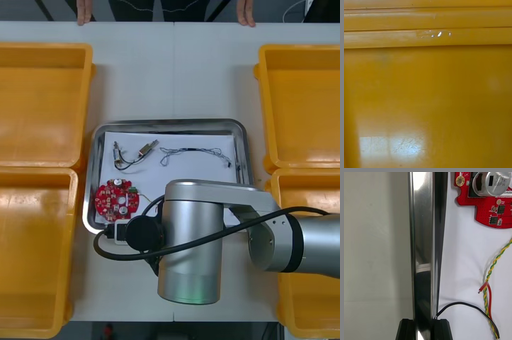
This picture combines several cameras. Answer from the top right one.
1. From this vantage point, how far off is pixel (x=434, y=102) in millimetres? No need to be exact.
about 266mm
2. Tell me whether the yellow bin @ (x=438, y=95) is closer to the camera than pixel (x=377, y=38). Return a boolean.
false
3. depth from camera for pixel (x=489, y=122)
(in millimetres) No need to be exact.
about 277mm
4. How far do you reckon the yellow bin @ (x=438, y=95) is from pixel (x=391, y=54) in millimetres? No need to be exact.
about 81mm
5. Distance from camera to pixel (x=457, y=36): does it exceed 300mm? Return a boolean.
false
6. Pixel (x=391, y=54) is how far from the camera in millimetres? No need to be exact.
about 243mm
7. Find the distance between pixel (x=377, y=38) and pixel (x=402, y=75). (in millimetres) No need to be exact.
about 84mm
